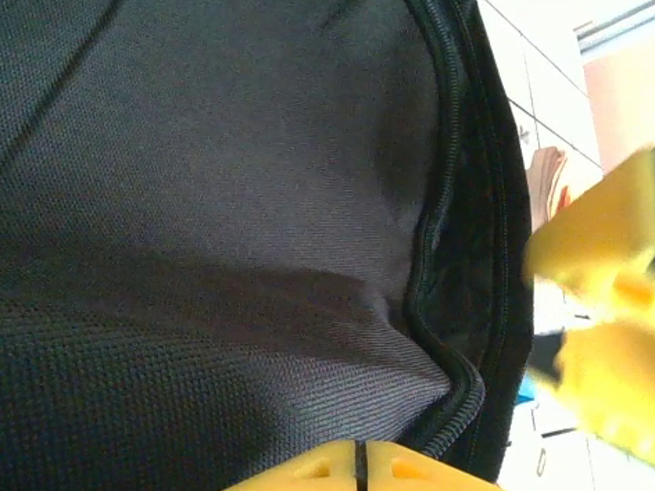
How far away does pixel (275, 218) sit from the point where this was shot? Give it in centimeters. 21
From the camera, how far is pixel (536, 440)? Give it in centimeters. 40
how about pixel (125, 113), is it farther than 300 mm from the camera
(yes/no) No
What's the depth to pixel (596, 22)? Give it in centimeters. 78
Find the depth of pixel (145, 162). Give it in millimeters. 181
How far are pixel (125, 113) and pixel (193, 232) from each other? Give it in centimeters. 4
